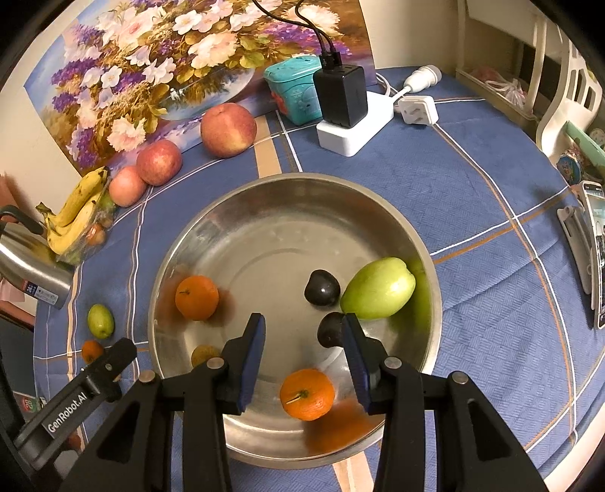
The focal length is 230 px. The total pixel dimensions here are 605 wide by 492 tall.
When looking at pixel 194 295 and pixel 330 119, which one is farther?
pixel 330 119

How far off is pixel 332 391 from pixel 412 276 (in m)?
0.091

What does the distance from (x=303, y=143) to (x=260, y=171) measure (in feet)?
0.215

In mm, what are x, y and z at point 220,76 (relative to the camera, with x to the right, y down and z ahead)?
(-123, -277, 253)

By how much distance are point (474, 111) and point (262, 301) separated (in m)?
0.415

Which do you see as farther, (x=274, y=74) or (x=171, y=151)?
(x=171, y=151)

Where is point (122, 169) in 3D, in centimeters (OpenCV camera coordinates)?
(-30.0, -15.1, 28.1)

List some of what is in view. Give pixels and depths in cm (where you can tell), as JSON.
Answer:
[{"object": "phone", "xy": [598, 257]}, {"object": "flower painting", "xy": [170, 64]}, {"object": "steel bowl", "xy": [295, 180], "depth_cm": 19.7}, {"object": "white power strip", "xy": [356, 139], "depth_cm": 22.4}, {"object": "green apple", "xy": [378, 288], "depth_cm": 13.8}, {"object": "small brown fruit", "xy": [202, 354]}]

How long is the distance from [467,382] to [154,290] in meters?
0.232

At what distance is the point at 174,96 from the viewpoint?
0.255 m

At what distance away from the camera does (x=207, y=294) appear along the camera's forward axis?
0.178 m

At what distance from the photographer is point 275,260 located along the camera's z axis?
0.203 m

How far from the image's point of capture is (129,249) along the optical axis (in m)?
0.265

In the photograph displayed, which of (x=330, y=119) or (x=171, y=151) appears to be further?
(x=171, y=151)

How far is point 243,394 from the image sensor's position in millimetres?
68

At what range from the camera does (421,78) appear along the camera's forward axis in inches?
10.15

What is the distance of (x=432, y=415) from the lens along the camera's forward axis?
0.120 m

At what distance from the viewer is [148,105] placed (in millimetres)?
249
